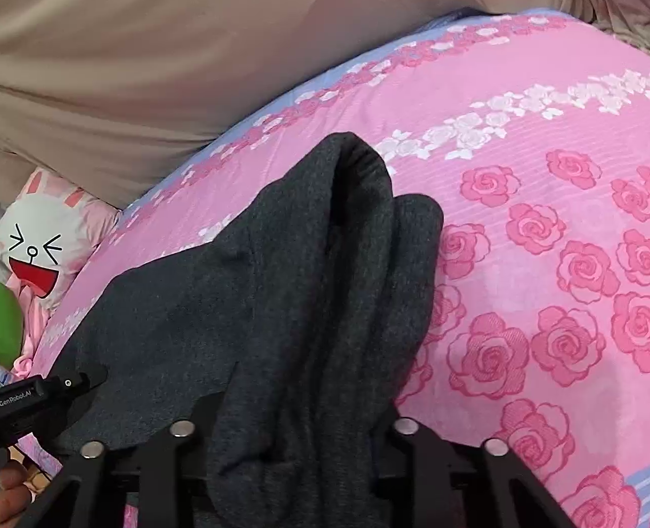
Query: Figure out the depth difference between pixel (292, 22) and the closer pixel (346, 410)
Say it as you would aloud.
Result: three hundred two millimetres
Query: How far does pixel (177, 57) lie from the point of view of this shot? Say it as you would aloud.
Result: four hundred three millimetres
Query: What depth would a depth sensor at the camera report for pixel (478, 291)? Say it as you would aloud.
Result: one hundred twenty-one millimetres
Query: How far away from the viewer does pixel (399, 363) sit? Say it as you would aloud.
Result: one hundred four millimetres
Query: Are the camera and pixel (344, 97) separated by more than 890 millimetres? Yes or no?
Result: no
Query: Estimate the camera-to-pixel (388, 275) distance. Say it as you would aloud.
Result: one hundred twenty millimetres
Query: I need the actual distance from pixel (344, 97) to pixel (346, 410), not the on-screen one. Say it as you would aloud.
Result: three hundred eighty-eight millimetres
